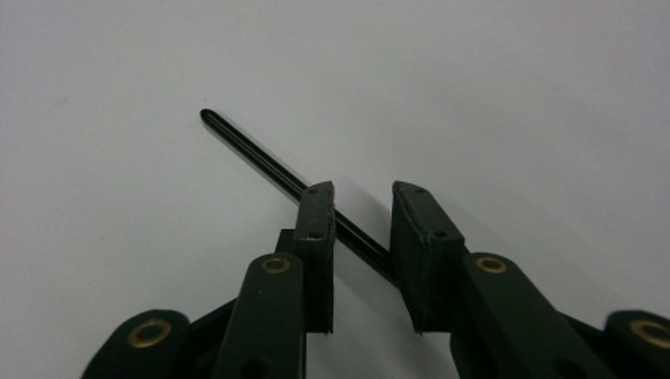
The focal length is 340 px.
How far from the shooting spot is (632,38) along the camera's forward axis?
0.486ft

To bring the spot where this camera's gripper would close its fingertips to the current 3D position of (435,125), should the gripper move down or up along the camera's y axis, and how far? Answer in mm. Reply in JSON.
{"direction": "up", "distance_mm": 31}

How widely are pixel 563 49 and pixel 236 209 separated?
14.9cm

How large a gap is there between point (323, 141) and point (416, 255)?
0.064 metres

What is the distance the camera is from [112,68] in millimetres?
134

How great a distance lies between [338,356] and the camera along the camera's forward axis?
0.099m

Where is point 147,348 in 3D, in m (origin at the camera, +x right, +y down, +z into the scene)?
(-0.028, 0.024, 0.052)

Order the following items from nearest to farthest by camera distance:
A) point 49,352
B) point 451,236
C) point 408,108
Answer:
point 451,236
point 49,352
point 408,108

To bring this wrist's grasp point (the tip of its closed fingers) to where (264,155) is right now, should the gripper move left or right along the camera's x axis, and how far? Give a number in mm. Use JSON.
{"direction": "left", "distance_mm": 33}

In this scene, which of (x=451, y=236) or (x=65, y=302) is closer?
(x=451, y=236)

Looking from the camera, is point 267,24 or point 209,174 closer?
point 209,174

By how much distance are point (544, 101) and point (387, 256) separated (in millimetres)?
90

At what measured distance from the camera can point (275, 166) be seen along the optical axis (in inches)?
4.66

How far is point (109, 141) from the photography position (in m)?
0.122

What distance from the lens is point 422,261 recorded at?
2.79 inches

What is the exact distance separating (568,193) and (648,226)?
2.7cm

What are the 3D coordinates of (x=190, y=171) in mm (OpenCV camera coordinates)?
(-50, -6, 119)

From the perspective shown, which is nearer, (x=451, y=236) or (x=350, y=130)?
(x=451, y=236)

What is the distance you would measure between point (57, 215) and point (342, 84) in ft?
0.356

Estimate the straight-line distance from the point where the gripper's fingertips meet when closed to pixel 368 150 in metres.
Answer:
0.024

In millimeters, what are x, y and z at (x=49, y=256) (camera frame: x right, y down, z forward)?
(-89, 21, 107)

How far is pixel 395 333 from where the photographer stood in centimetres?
10.2

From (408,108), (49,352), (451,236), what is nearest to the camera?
(451,236)

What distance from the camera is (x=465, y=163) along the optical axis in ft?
0.404

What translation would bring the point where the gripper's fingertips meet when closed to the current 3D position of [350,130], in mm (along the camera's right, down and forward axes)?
(-3, -28, 15)

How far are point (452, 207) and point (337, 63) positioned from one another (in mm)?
72

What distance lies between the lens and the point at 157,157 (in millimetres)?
121
